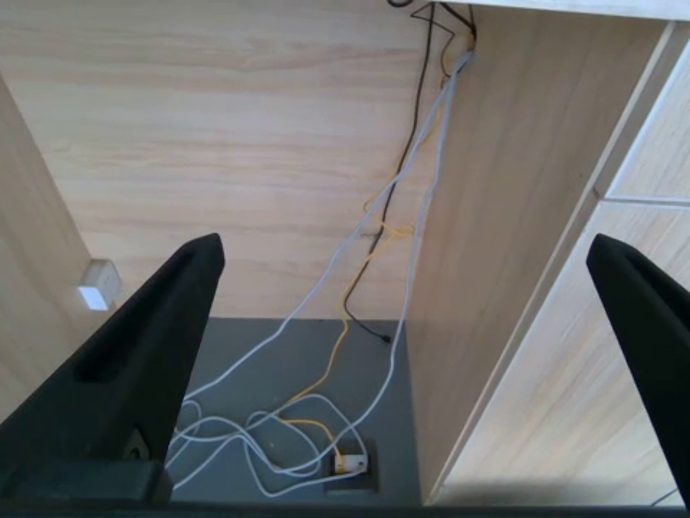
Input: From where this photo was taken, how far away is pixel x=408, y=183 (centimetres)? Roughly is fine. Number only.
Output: 91
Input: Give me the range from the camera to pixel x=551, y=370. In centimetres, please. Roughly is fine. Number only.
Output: 51
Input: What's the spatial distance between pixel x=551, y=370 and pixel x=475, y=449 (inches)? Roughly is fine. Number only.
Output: 9
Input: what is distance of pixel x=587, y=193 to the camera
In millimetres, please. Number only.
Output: 381
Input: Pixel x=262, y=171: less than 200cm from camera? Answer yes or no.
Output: Yes
